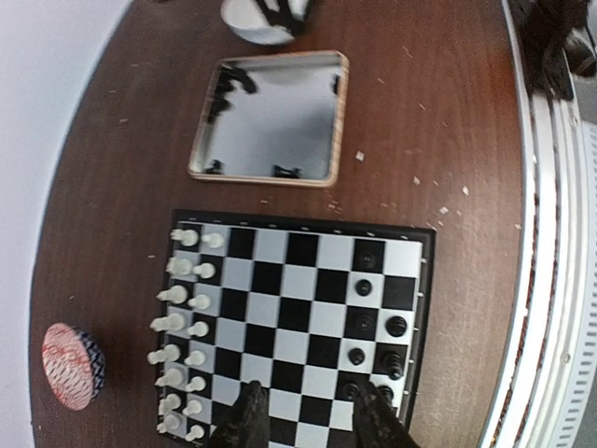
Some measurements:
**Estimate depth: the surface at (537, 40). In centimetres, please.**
27.4

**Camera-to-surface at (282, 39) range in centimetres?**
33.3

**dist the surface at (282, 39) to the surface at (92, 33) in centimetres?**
45.5

